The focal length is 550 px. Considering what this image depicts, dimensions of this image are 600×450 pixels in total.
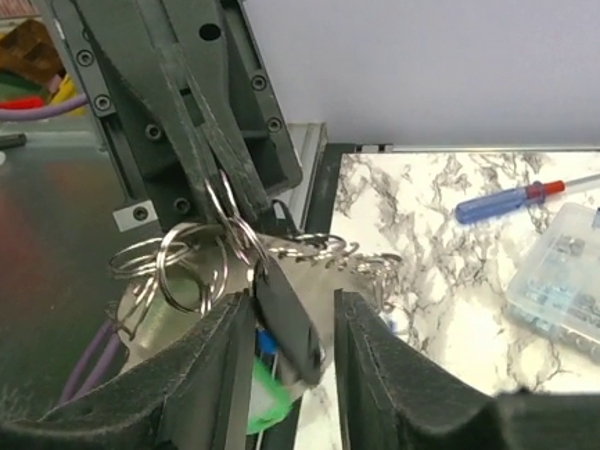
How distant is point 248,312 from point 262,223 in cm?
2.8

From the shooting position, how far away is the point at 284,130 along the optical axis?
226mm

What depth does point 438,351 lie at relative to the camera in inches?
18.38

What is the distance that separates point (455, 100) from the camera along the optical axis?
0.681 meters

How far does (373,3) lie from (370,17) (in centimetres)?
1.6

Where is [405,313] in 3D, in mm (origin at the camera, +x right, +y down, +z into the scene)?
(98, 82, 500)

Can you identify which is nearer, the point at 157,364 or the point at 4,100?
the point at 157,364

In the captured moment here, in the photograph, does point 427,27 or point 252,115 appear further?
point 427,27

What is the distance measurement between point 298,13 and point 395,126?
194mm

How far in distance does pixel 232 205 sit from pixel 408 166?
53.3 cm

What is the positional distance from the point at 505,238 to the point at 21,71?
210.2cm

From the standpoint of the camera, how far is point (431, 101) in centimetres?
68.8

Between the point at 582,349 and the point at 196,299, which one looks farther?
the point at 582,349

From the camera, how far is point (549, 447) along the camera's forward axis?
30 mm

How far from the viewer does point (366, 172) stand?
657mm

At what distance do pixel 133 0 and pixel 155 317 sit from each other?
0.120 m

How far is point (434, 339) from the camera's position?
476 millimetres

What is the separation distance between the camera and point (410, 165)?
65.6cm

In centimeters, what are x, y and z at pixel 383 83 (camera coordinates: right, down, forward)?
(10.5, -17.7, 68.1)

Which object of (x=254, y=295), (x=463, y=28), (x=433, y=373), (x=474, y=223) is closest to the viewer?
(x=433, y=373)

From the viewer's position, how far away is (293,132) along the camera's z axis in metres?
0.736

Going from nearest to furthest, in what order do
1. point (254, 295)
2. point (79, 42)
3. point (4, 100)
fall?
point (254, 295) → point (79, 42) → point (4, 100)

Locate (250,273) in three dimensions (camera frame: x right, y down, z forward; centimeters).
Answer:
(-1.3, 1.3, 14.3)
